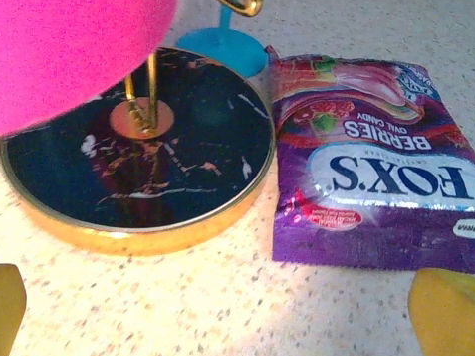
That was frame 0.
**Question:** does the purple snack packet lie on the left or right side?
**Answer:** right

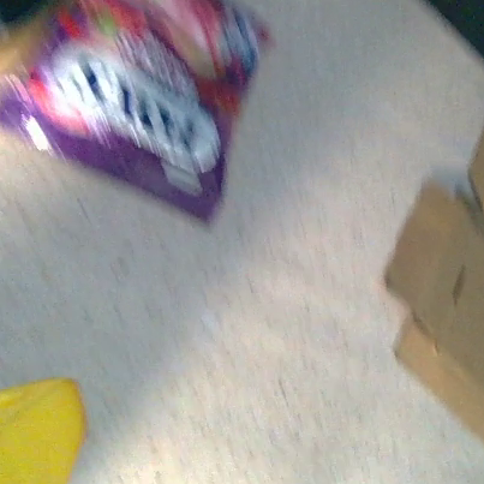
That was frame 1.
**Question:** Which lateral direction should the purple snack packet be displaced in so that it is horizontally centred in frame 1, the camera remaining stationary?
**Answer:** right

